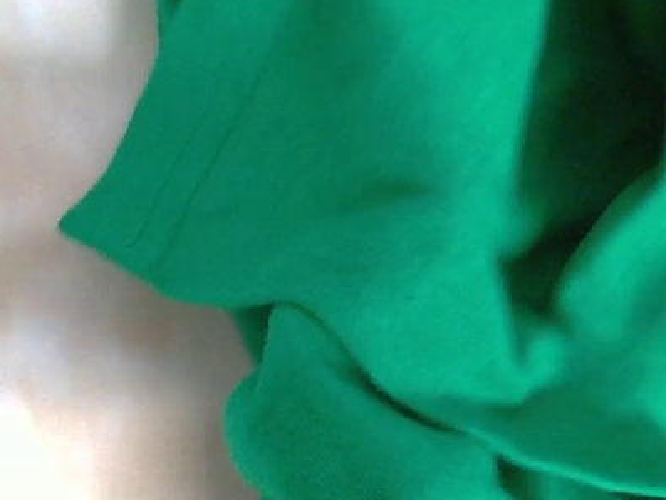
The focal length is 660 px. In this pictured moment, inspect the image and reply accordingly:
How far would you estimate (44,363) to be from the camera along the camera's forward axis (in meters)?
0.139

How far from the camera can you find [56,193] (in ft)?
0.472

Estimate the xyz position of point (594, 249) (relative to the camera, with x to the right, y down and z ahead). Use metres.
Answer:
(0.063, 0.000, 0.159)

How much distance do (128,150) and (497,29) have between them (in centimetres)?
7.9

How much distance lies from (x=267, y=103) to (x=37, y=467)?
90 millimetres

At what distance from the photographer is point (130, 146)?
0.138m

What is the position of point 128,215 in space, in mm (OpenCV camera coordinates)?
(-42, -7, 136)

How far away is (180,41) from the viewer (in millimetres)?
138

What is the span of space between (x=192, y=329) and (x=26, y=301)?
0.036 meters

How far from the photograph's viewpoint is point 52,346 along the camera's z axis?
0.140 m

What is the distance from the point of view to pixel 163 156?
13.7 cm

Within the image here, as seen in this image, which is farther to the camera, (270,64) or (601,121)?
(601,121)

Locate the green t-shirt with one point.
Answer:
(472,198)

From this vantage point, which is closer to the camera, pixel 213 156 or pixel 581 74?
pixel 213 156

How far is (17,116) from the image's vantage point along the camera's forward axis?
143mm

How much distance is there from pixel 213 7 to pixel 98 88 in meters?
0.034

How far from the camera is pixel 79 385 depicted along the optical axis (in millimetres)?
141
